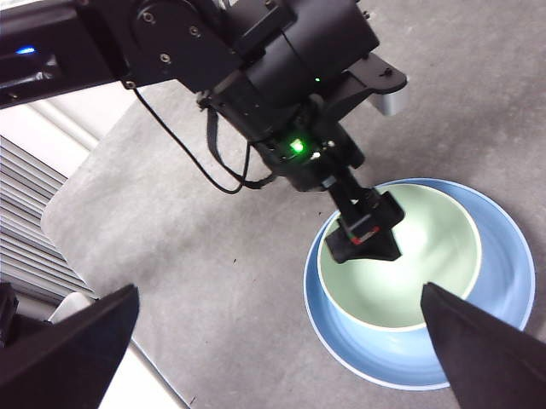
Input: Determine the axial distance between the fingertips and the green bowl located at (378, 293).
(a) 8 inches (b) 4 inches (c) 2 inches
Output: a
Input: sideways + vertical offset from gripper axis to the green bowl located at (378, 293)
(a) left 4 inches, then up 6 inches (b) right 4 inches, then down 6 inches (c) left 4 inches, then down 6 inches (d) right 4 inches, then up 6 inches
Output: b
